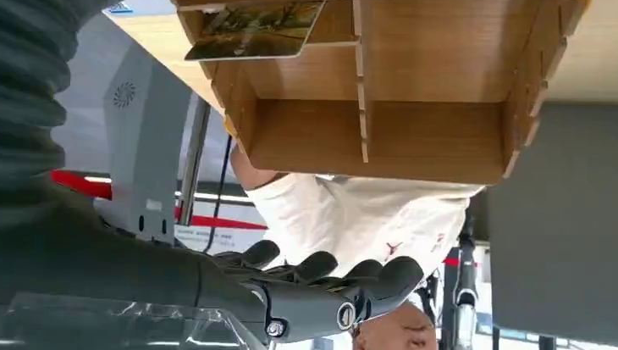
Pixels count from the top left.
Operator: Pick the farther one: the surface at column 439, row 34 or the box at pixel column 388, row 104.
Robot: the box at pixel column 388, row 104
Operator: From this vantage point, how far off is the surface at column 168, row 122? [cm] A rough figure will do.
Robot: 126 centimeters
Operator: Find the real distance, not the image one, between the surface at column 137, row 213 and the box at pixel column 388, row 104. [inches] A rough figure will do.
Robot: 41 inches
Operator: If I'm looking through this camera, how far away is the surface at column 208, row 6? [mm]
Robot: 197 millimeters
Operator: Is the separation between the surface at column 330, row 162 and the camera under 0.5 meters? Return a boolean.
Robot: true
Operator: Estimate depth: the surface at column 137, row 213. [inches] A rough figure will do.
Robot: 44 inches
